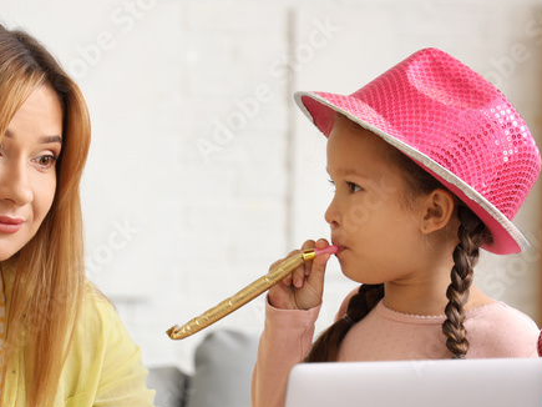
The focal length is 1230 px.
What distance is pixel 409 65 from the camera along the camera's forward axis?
1362mm

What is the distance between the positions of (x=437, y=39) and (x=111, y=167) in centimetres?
112

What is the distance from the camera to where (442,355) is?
1.30 metres

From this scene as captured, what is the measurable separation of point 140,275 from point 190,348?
27cm

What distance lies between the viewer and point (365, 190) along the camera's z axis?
1.31 meters

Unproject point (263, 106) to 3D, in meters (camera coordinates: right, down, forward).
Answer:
(-0.02, -0.30, 3.86)

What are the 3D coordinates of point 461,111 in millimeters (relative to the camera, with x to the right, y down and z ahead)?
(199, -95, 1310)

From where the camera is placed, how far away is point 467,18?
398cm

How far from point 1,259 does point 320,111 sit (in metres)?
0.43

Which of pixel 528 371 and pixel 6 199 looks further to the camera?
pixel 6 199

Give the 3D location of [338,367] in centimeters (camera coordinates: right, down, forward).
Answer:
(5, 13, 94)

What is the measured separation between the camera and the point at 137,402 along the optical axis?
5.05 feet

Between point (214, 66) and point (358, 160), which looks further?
point (214, 66)

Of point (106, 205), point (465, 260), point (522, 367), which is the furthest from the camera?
point (106, 205)

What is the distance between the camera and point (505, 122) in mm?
1334

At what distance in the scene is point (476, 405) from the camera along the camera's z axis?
101 centimetres

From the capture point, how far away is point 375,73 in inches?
153

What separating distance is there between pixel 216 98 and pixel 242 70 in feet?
0.39

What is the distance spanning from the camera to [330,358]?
1410 mm

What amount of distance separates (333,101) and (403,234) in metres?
0.16

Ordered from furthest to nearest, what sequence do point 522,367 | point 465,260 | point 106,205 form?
point 106,205 → point 465,260 → point 522,367

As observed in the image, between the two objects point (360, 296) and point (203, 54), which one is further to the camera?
point (203, 54)

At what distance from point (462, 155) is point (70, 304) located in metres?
0.52
